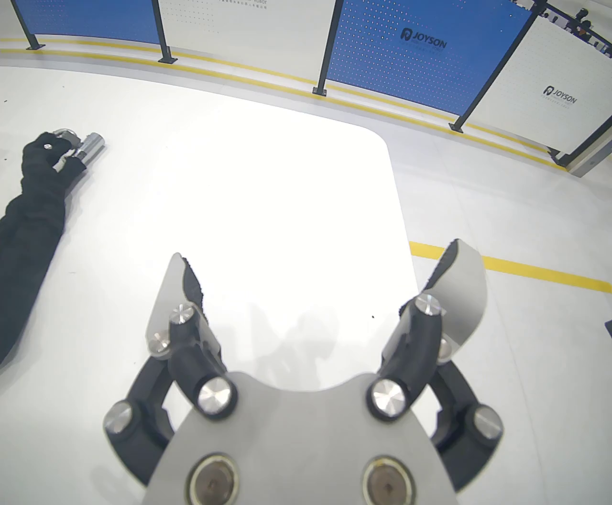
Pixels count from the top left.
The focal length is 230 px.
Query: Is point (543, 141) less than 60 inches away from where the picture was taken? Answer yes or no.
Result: No
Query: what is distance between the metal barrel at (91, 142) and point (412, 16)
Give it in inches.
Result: That's roughly 94.1 inches.
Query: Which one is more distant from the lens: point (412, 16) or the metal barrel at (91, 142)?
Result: Point (412, 16), it's more distant.
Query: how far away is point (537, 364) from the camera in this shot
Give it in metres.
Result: It's roughly 1.001 metres from the lens.
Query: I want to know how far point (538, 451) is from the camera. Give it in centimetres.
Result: 79.4 centimetres or so.
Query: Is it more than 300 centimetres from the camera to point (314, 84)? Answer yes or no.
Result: No
